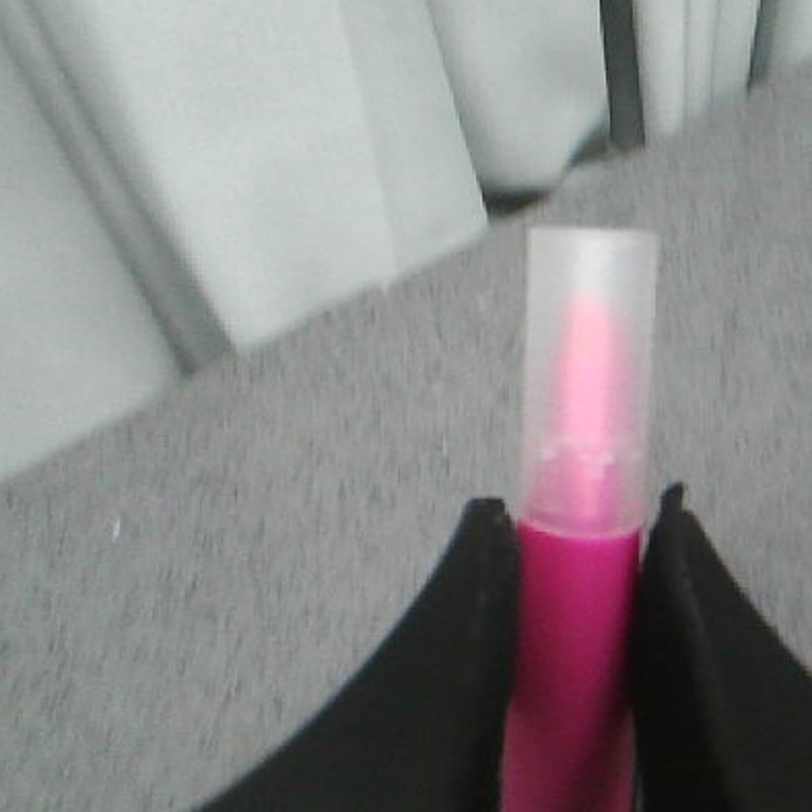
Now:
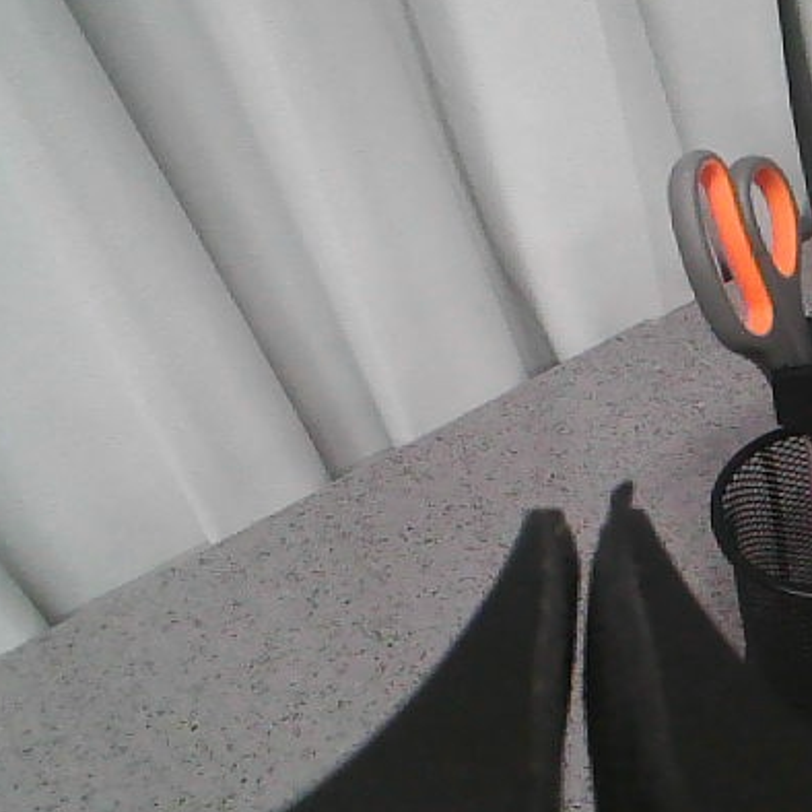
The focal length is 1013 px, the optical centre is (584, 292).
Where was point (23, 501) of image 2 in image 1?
out of view
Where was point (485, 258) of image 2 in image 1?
[87, 202]
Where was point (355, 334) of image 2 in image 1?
out of view
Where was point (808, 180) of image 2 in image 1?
[609, 84]
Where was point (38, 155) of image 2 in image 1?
out of view
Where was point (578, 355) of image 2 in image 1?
[260, 343]
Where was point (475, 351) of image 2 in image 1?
[72, 352]
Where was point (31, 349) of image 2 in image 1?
out of view
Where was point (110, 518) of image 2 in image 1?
out of view
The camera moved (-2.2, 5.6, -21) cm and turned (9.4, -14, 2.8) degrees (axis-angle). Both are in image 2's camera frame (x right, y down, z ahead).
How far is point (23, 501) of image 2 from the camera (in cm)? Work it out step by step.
In image 1: out of view, so can't triangulate
Depth ≈ 52.1 cm
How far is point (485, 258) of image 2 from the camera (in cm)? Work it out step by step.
In image 1: (87, 202)
Lens distortion: small
Corrected for the turn = (87, 202) rotated by (-9.4, 14, -2.8) degrees = (367, 387)
Shift in y = 387 - 258 = 129 px
Pixels from centre = 387 - 292 = 95 px
Depth = (focal length × move down - pixels from centre × move ahead) / shift = (1013 × 5.6 - 95 × (-21)) / 129 = (5672.8 - (-1995)) / 129 = 7667.8 / 129 = 59.4 cm
